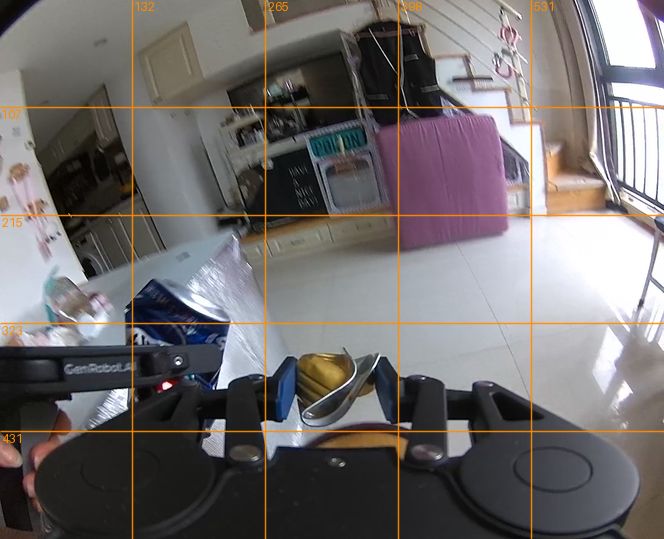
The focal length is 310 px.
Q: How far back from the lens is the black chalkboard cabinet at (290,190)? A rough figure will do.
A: 2.1 metres
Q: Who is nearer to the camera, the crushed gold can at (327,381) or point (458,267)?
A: the crushed gold can at (327,381)
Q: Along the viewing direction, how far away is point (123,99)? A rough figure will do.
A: 1.6 metres
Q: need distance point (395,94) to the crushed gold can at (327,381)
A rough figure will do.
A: 1.9 metres
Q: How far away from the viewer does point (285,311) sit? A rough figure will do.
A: 1.7 metres
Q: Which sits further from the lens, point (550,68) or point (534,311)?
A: point (550,68)
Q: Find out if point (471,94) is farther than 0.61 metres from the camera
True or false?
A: true
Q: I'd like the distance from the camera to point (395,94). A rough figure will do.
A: 1.5 metres
